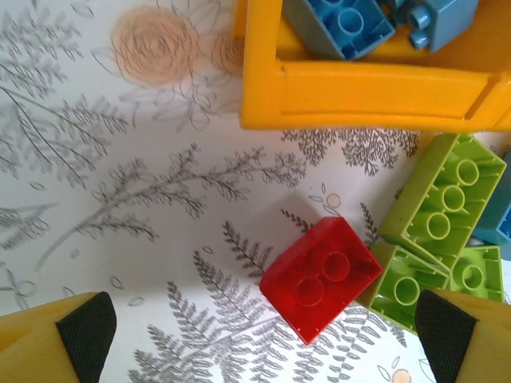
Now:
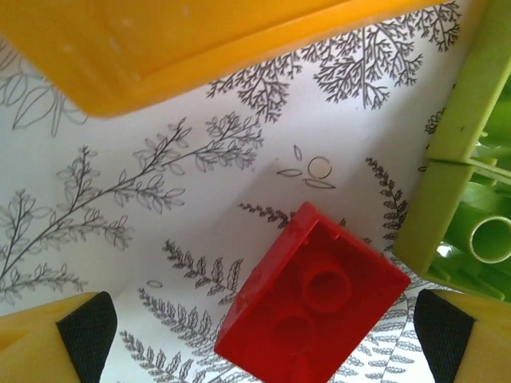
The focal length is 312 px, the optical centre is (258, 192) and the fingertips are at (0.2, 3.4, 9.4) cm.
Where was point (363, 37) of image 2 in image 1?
[371, 136]
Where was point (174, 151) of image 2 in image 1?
[251, 164]
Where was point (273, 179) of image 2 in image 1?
[305, 199]
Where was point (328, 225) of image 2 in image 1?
[346, 224]
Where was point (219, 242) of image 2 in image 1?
[260, 232]
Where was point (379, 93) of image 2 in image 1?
[374, 168]
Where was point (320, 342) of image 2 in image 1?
[324, 300]
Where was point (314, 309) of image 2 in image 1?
[326, 276]
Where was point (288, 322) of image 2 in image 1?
[308, 283]
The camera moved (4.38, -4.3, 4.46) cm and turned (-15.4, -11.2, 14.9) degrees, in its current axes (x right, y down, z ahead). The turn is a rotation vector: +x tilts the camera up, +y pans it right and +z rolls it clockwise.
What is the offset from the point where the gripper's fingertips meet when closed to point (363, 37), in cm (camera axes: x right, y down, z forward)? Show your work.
In image 1: (371, 136)
Lens distortion: small
Corrected for the turn = (371, 136) rotated by (15.4, 11.2, -14.9) degrees = (428, -11)
Parallax in x = 428 - 363 = 65 px
Pixels from centre = 428 - 258 = 170 px
Depth = (focal length * move right - pixels from centre * move ahead) / parallax = (312 * 4.38 - 170 * 4.46) / 65 = (1366.56 - 758.2) / 65 = 608.36 / 65 = 9.4 cm
Right of the camera = (x - centre x) * depth / focal length = (363 - 258) * 9.4 / 312 = 3.2 cm
Down from the camera = (y - centre y) * depth / focal length = (37 - 192) * 9.4 / 312 = -4.7 cm
Offset = (right, down, depth) - fingertips = (3.2, -4.7, 9.4) - (0.2, 3.4, 9.4) = (3.0, -8.1, 0.0) cm
Between the fingers? no
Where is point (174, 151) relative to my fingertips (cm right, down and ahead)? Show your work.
In image 1: (251, 164)
Lens distortion: small
Corrected for the turn = (251, 164) rotated by (15.4, 11.2, -14.9) degrees = (295, 70)
Parallax in x = 295 - 174 = 121 px
Pixels from centre = 295 - 258 = 37 px
Depth = (focal length * move right - pixels from centre * move ahead) / parallax = (312 * 4.38 - 37 * 4.46) / 121 = (1366.56 - 165.02) / 121 = 1201.54 / 121 = 9.9 cm
Right of the camera = (x - centre x) * depth / focal length = (174 - 258) * 9.9 / 312 = -2.7 cm
Down from the camera = (y - centre y) * depth / focal length = (151 - 192) * 9.9 / 312 = -1.3 cm
Offset = (right, down, depth) - fingertips = (-2.7, -1.3, 9.9) - (0.2, 3.4, 9.4) = (-2.9, -4.7, 0.5) cm
Between the fingers? no
